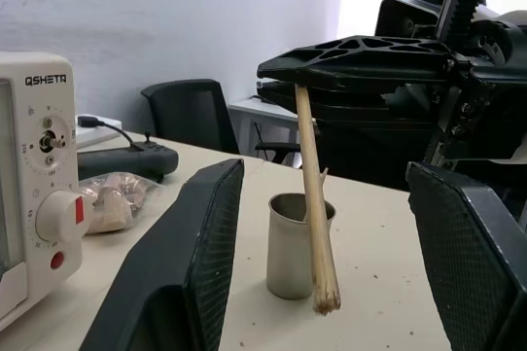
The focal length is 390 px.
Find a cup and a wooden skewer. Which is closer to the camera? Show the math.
Cup: at (293, 246), depth ≈ 35.1 cm
Wooden skewer: at (315, 212), depth ≈ 9.5 cm
Compare the depths: 9.5 < 35.1
Answer: wooden skewer
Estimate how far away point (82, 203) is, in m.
0.30
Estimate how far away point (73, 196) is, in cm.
28.8
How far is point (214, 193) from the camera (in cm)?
7.7
